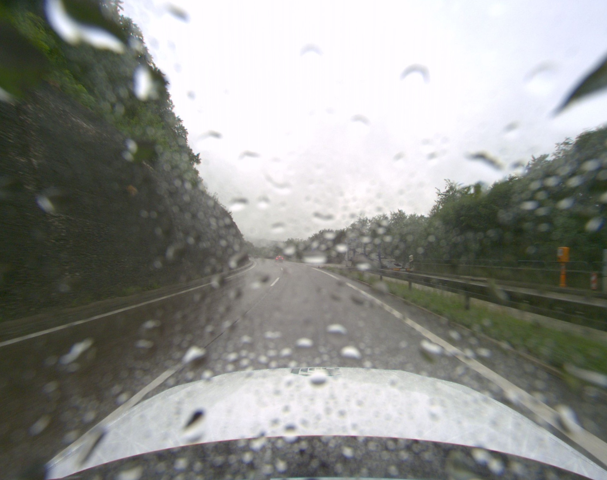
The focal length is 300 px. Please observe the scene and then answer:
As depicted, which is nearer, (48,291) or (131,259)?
(48,291)

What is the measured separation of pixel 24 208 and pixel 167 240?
350 inches

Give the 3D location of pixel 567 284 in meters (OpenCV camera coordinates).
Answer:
(11.51, 1.92, 12.52)

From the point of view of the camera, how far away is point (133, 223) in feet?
47.6

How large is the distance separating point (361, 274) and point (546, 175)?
23.1 metres

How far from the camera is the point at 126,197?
14.7 meters

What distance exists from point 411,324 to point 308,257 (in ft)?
175

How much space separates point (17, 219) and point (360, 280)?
13.9 meters

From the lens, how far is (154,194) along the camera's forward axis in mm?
17893

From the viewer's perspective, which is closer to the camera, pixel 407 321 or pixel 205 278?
pixel 407 321

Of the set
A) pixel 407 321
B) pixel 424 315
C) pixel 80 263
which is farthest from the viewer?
pixel 80 263

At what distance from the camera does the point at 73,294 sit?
9.43 m

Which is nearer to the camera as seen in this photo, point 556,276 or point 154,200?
point 556,276

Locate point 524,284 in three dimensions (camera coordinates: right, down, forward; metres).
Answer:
(10.89, 2.17, 14.17)

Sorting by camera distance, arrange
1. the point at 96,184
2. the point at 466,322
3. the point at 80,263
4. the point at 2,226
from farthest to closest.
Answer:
the point at 96,184 → the point at 80,263 → the point at 2,226 → the point at 466,322

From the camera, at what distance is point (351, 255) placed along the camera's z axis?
42598 millimetres

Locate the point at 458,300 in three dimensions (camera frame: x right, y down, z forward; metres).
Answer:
(4.03, 1.55, 7.50)

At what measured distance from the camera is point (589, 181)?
1741 cm

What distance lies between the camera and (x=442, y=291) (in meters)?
8.88

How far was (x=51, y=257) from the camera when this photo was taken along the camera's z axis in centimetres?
923

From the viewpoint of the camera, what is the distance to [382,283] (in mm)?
13027

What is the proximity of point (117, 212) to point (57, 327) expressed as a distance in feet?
23.9

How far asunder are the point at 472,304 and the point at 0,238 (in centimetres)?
1199
